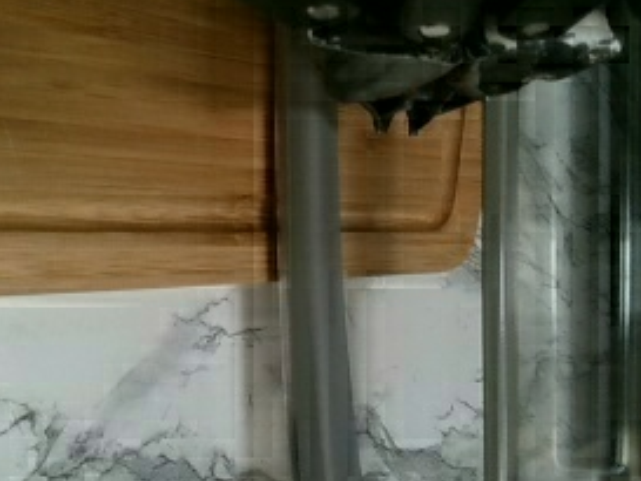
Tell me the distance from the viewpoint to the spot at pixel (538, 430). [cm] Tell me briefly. The spot at pixel (538, 430) appears at a camera distance of 32 cm.
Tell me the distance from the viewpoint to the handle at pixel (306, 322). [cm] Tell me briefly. The handle at pixel (306, 322) appears at a camera distance of 20 cm.
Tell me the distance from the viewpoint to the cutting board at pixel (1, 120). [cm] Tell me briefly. The cutting board at pixel (1, 120) appears at a camera distance of 16 cm.
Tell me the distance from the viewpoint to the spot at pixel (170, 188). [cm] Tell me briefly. The spot at pixel (170, 188) appears at a camera distance of 19 cm.
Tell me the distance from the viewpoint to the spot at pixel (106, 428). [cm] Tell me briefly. The spot at pixel (106, 428) appears at a camera distance of 20 cm.
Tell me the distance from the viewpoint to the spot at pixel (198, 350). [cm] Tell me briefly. The spot at pixel (198, 350) appears at a camera distance of 21 cm.
